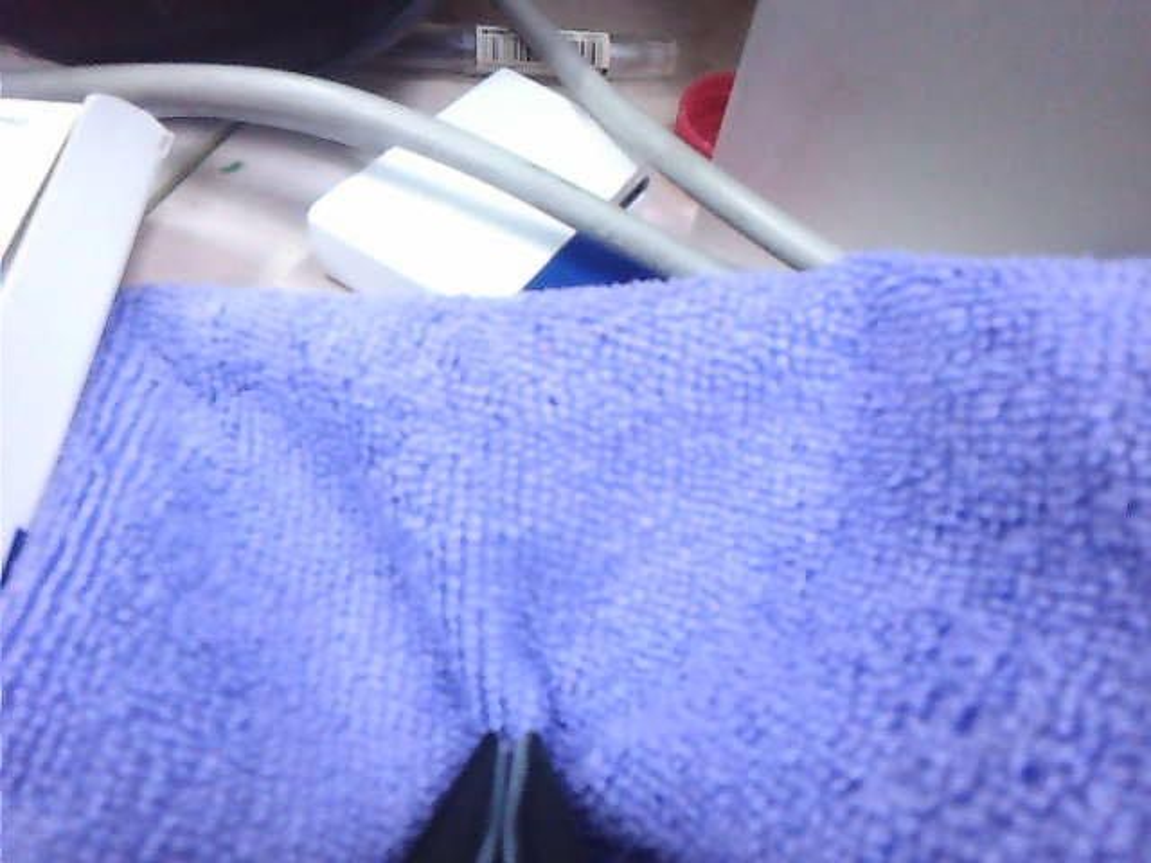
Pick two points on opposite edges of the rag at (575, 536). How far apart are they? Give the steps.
Physical size ≈ 6.1 cm
Opposite edges: (575, 290), (575, 793)
Size in pixels = 793 - 290 = 503 px
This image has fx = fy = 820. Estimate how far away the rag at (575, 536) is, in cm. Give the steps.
Distance = focal length × physical size / size in pixels = 820 × 6.1 / 503 = 9.9 cm
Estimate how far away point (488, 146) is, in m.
0.145
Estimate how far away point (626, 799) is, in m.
0.089
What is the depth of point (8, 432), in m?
0.098
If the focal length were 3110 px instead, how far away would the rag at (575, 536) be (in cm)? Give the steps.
Distance = focal length × physical size / size in pixels = 3110 × 6.1 / 503 = 37.7 cm
